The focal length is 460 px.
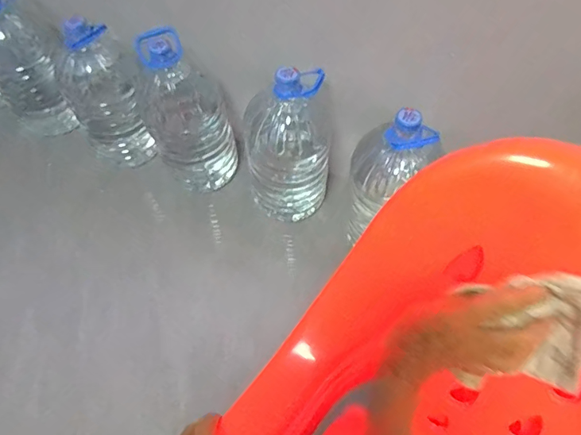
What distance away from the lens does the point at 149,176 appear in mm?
1568

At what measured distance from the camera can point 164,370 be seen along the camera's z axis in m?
1.282

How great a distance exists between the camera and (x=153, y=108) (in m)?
1.392

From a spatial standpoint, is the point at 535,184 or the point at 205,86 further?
the point at 205,86

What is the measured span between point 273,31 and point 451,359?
3.856 ft

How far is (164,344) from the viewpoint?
132.2 cm

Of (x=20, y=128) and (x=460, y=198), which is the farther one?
(x=20, y=128)

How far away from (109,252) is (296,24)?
0.952 metres

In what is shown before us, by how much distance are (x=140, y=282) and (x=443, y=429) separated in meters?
1.149

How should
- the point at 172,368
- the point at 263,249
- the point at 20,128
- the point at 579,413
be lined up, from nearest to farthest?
the point at 579,413, the point at 172,368, the point at 263,249, the point at 20,128

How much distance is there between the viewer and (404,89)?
1.318m

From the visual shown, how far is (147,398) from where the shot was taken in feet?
4.090

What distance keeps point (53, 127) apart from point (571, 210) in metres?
1.735

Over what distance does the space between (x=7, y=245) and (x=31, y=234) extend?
0.316 ft

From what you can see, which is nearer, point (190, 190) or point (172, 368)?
point (172, 368)

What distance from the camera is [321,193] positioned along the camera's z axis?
1.386m

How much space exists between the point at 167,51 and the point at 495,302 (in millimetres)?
1073

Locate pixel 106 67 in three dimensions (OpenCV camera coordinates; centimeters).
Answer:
(-52.1, -42.7, 133.9)

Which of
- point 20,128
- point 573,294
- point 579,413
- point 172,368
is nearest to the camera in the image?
point 573,294

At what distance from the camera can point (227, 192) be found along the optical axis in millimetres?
1486

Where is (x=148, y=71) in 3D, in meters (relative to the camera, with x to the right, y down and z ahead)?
(-0.377, -0.388, 1.245)

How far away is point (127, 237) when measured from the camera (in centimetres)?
157.3

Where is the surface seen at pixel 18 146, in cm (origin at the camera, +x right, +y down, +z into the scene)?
(-102.8, -26.7, 178.1)
